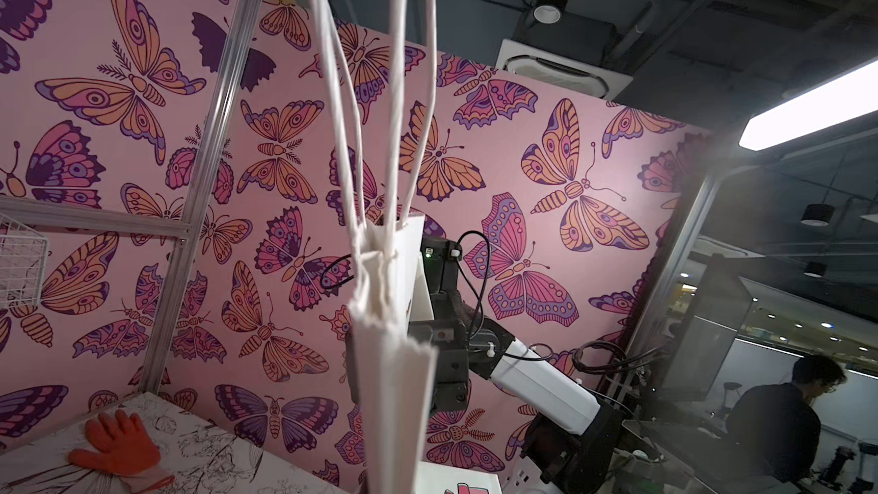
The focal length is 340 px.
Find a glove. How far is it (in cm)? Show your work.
Location: (128, 456)
Opposite edges: (85, 429), (162, 467)
Span in the image = √((162 − 85)² + (467 − 429)²) = 86 px
Actual span ≈ 16.7 cm
Depth = focal length × actual span ÷ span in the image = 340 × 16.7 ÷ 86 = 66.0 cm
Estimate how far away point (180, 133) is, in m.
0.73
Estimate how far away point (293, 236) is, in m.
0.79
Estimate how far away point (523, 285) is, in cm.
71.8
